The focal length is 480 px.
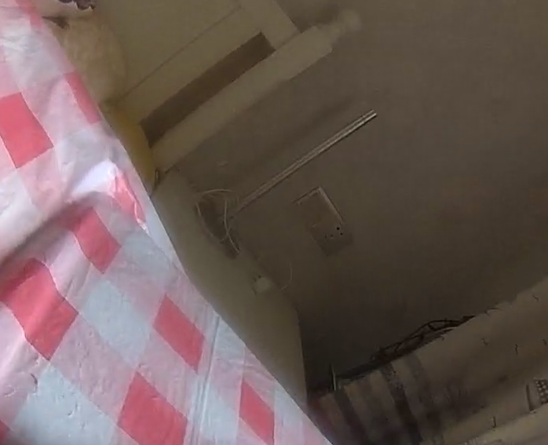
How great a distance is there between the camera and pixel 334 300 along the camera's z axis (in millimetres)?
1309

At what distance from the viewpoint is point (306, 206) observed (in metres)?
1.22

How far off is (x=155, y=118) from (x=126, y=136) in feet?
0.41

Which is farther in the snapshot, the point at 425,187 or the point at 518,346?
the point at 425,187

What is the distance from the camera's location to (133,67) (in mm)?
1045

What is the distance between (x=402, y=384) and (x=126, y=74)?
0.93 m

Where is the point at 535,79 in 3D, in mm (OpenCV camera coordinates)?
(683, -409, 1105)

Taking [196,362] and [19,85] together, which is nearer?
[19,85]

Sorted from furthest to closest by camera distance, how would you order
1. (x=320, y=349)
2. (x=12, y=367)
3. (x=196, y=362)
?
(x=320, y=349) > (x=196, y=362) > (x=12, y=367)

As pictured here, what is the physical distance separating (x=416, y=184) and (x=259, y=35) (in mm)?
523

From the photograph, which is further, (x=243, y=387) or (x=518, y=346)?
(x=518, y=346)

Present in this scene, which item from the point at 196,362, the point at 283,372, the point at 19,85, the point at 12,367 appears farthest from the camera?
the point at 283,372

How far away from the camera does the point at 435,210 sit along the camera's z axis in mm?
1231

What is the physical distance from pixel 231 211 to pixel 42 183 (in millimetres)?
820

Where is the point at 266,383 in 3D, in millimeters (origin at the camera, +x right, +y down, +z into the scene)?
(-6, 174, 509)

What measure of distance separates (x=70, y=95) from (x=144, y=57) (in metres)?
0.70

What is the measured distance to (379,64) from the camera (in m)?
1.10

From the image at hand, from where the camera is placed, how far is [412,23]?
107.0cm

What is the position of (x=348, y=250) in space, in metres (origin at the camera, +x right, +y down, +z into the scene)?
(0.197, 0.069, 1.266)

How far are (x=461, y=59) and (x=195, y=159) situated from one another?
707 millimetres

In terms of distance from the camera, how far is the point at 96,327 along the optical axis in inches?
12.17

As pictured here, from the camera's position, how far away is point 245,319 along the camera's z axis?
37.89 inches

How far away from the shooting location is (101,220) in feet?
1.31
